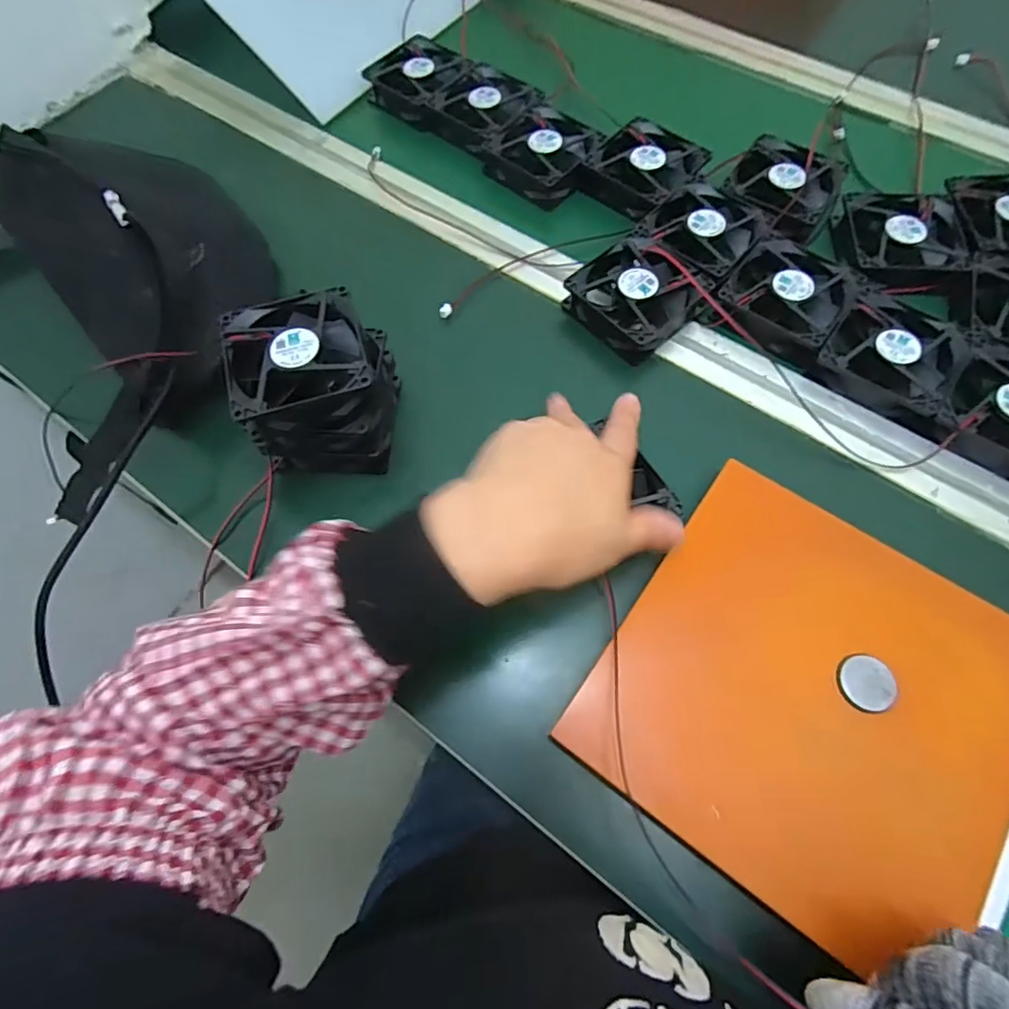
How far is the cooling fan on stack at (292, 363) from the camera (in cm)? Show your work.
Edges: (227, 395), (378, 348)
Real size ≈ 9.6 cm
Apparent size = √((378 − 227)² + (395 − 348)²) = 158 px
Focal length ≈ 540 px
Distance = focal length × real size ÷ apparent size = 540 × 9.6 ÷ 158 = 32.8 cm
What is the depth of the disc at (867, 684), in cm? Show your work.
Edges: (837, 683), (897, 683)
Real size ≈ 3.2 cm
Apparent size = 897 − 837 = 60 px
Distance = focal length × real size ÷ apparent size = 540 × 3.2 ÷ 60 = 28.8 cm
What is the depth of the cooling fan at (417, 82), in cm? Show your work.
Edges: (434, 42), (386, 112)
Real size ≈ 8.1 cm
Apparent size = √((434 − 386)² + (112 − 42)²) = 85 px
Distance = focal length × real size ÷ apparent size = 540 × 8.1 ÷ 85 = 51.5 cm
